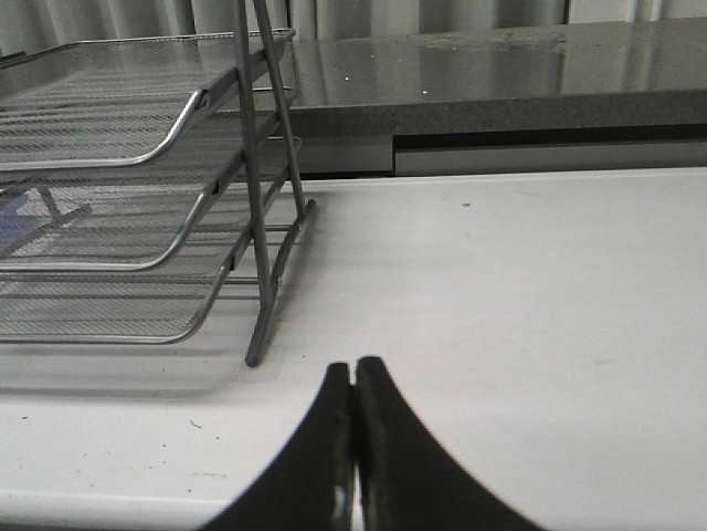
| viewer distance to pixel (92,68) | 59.1 cm |
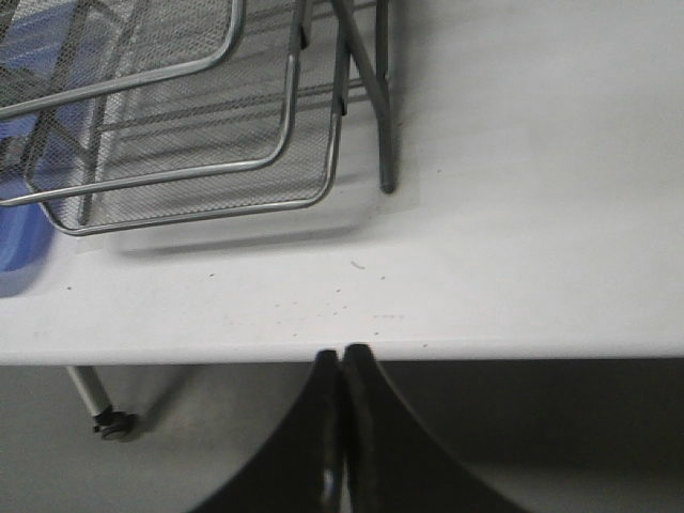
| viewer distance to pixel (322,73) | 43.2 cm |
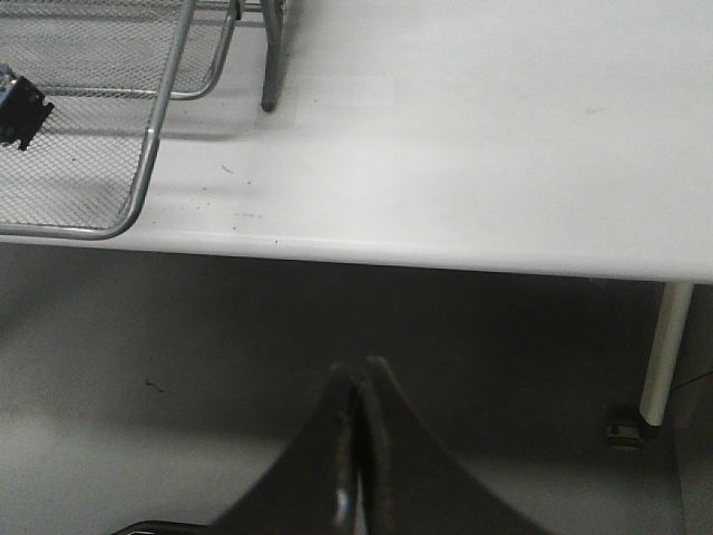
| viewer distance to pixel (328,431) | 8.3 cm |
